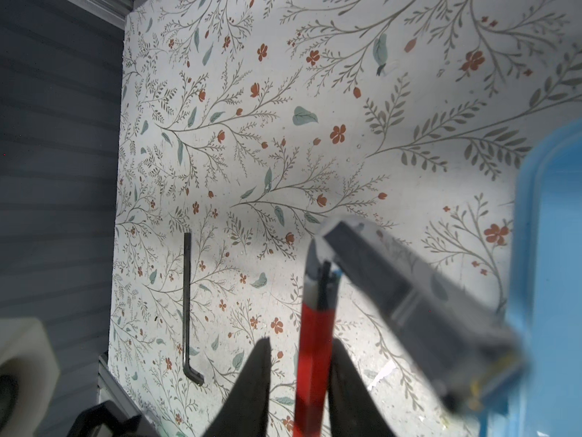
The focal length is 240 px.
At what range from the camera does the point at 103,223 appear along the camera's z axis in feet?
1.861

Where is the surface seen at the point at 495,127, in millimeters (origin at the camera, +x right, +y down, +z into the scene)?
(138, -58, 159)

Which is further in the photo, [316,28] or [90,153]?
[90,153]

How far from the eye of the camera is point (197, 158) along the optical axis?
360 millimetres

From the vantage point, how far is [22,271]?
479 mm

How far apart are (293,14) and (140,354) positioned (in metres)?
0.567

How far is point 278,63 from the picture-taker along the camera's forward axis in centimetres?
26.8

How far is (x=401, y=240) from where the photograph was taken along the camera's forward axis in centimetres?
19.7

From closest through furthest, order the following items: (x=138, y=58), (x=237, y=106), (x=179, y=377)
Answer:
(x=237, y=106)
(x=179, y=377)
(x=138, y=58)

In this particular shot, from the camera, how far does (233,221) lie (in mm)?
316

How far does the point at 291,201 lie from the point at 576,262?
0.693 ft

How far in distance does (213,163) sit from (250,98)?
0.316ft

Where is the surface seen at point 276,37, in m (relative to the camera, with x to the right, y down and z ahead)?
(-0.016, -0.189, 0.269)

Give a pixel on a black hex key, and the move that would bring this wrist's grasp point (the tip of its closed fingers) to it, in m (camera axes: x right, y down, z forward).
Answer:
[187, 295], offset (-0.157, 0.059, 0.280)

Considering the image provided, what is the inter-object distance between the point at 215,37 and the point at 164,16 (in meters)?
0.159

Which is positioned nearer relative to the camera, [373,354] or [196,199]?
[373,354]

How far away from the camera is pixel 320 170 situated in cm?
24.0

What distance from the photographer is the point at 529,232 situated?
0.325ft
